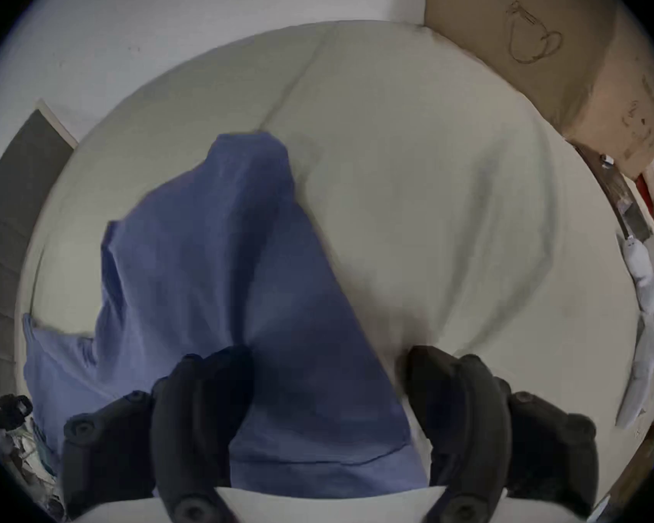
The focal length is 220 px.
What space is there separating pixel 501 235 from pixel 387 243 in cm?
6.9

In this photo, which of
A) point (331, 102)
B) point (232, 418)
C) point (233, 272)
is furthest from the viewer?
point (331, 102)

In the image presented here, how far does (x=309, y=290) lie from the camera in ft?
0.317

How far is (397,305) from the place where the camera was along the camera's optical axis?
0.091 meters

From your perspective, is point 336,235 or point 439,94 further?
point 439,94

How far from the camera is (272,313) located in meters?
0.097

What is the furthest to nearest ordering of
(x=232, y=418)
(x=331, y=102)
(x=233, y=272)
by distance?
1. (x=331, y=102)
2. (x=233, y=272)
3. (x=232, y=418)

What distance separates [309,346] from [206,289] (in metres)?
0.062

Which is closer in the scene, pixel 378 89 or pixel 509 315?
pixel 509 315

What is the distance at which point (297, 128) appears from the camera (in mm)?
137

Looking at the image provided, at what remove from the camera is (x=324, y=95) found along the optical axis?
0.152 metres

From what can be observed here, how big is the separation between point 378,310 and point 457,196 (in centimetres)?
8.0

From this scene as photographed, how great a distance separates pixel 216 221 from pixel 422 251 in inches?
4.35

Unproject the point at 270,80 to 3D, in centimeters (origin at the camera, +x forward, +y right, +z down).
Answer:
(17.6, -6.1, -19.4)

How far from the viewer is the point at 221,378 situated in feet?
0.237

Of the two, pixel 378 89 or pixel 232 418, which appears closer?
pixel 232 418

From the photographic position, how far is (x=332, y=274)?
0.321 feet

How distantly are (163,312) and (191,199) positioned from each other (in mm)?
73

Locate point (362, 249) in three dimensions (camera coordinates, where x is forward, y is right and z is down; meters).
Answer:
(0.101, 0.017, -0.006)

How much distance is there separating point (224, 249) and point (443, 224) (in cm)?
11.4

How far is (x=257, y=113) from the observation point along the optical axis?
15.1 cm

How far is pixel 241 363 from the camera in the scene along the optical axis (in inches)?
3.49

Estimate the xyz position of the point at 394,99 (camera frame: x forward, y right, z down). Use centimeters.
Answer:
(14.4, 5.7, -13.6)
